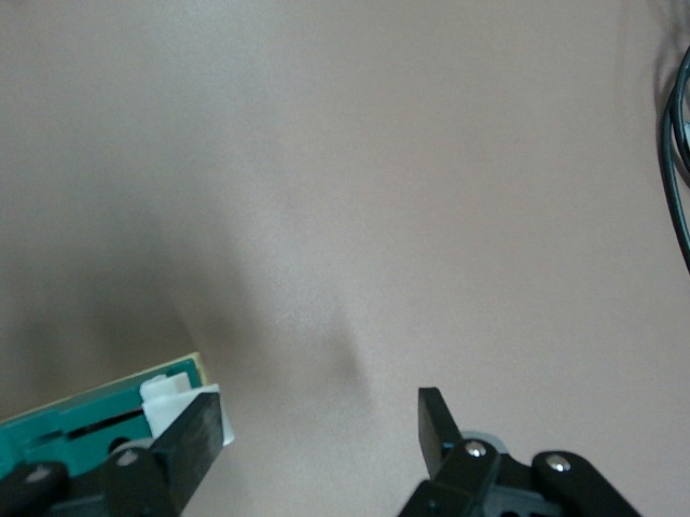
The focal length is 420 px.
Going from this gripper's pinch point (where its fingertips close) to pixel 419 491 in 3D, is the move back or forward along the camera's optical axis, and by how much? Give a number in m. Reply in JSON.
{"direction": "back", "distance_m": 0.075}

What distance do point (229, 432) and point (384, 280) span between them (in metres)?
0.112

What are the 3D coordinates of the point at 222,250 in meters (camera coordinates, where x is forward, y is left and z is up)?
(0.218, 0.065, 0.005)

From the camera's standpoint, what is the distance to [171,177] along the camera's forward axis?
216mm

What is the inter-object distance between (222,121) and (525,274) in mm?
199

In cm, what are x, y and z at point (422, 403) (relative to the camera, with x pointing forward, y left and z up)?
(14.4, -2.6, -5.0)

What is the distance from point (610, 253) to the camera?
274 millimetres

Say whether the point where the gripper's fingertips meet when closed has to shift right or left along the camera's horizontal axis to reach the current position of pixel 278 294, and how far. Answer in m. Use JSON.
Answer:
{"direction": "left", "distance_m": 0.026}

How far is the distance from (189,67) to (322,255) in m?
0.124

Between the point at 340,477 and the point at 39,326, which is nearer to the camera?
the point at 39,326

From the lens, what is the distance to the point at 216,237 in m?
0.218

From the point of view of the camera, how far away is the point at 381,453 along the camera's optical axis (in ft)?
0.746

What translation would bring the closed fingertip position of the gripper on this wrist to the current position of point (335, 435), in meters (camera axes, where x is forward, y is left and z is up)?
(0.059, -0.004, -0.034)

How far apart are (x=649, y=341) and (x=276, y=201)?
10.20 inches

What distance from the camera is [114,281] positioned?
0.672 ft

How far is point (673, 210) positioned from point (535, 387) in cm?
16.2

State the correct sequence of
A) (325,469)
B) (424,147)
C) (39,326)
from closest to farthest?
(39,326)
(325,469)
(424,147)

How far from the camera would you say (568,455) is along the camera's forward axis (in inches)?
4.05

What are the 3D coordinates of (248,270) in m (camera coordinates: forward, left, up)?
(0.220, 0.052, -0.006)

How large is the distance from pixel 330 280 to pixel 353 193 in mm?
51

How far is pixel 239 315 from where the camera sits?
0.217m

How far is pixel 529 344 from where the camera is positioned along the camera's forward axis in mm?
254

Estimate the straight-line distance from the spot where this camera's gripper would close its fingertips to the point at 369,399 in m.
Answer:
0.071

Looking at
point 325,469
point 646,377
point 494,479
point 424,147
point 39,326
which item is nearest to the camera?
point 494,479

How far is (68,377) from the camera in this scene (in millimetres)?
196

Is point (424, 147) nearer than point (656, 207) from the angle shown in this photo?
Yes

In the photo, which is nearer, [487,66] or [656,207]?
[487,66]
